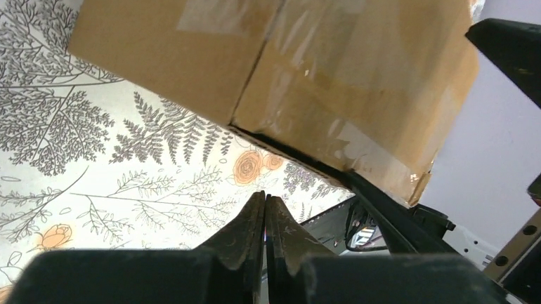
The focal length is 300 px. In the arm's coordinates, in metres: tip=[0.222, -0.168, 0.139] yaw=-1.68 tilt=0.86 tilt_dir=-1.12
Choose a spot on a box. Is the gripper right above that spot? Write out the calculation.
Box: at (333, 73)
Spot straight below the gripper: (151, 134)
Error right in the image ≈ 0.003 m
Error up in the image ≈ 0.065 m
Image right, in the arm's axes = (cos(yaw), sin(yaw)) = (cos(-1.68), sin(-1.68)) = (-0.109, -0.994)
Image up, in the arm's axes = (-sin(yaw), cos(yaw)) = (0.994, -0.109)
Move = error right × image right + error up × image up = 0.003 × (-0.109, -0.994) + 0.065 × (0.994, -0.109) = (0.064, -0.010) m
Target = tip + move = (0.222, -0.168) + (0.064, -0.010) = (0.286, -0.178) m
Length of the move = √(0.064² + (-0.010)²) = 0.065 m
Lined up (within 0.02 m)? 0.065 ≥ 0.02, so no
